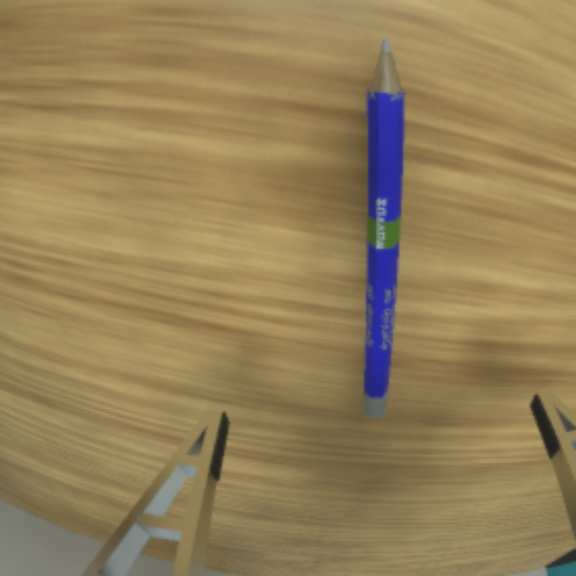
The pencil near 383,225 lies at a distance from the spot at pixel 31,112 of about 12.7 cm.
The pencil near 383,225 lies at roughly 11.8 cm from the camera.
In this photo, of the spot at pixel 352,420 and the spot at pixel 31,112, the more distant one is the spot at pixel 352,420.
The segment joining the spot at pixel 352,420 and the spot at pixel 441,393 has a length of 4.5 cm.
